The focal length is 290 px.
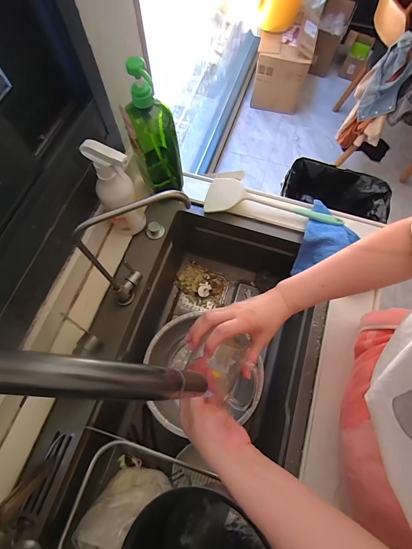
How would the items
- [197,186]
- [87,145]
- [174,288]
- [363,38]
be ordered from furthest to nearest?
1. [363,38]
2. [174,288]
3. [197,186]
4. [87,145]

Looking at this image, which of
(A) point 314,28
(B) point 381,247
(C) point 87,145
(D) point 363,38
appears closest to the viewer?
(B) point 381,247

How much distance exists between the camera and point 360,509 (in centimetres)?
35.9

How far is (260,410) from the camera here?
709 mm

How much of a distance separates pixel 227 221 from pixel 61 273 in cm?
36.7

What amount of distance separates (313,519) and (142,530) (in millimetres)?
361

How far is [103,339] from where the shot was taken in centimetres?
56.8

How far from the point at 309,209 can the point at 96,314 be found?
0.510m

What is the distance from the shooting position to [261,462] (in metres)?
0.339

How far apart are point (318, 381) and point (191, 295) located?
40.1 cm

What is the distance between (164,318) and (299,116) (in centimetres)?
163.6

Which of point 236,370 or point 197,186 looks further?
point 197,186

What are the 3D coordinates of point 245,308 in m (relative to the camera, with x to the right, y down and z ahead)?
(0.058, 0.050, 0.424)

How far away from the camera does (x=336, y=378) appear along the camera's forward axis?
1.746ft

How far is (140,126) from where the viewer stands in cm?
51.5

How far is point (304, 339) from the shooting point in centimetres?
57.5

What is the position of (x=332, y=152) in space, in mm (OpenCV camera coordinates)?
(765, -735, 1726)

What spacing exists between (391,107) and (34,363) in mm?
1514

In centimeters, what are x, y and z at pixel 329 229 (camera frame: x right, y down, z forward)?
(26.7, -9.8, 61.6)

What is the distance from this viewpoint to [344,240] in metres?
0.600

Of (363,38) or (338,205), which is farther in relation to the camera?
(363,38)

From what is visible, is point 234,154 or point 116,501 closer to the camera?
point 116,501

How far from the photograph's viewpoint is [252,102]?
1.781m
